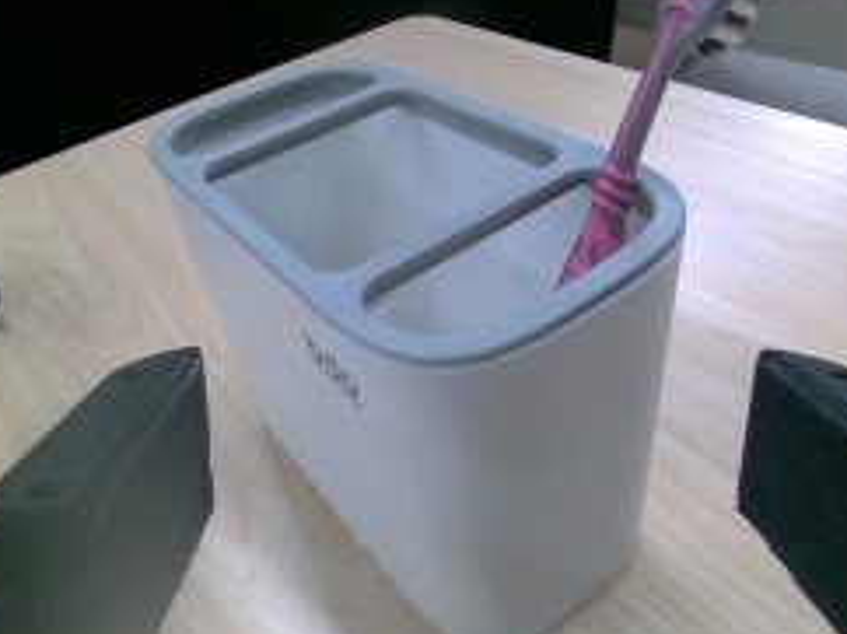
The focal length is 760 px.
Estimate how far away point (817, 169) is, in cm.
36.3
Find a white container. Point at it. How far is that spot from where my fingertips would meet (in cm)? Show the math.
Where the fingertips would meet: at (468, 390), depth ≈ 11.2 cm
White container: at (379, 201), depth ≈ 25.8 cm
Ahead = object depth − fingertip depth = 25.8 − 11.2 = 14.6 cm
Right of the fingertips ≈ -1.8 cm
Down from the fingertips ≈ -5.5 cm
Total distance = √(ahead² + right² + down²) = √(14.6² + (-1.8)² + (-5.5)²) = 15.7 cm
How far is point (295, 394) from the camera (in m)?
0.206
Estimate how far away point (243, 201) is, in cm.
21.6
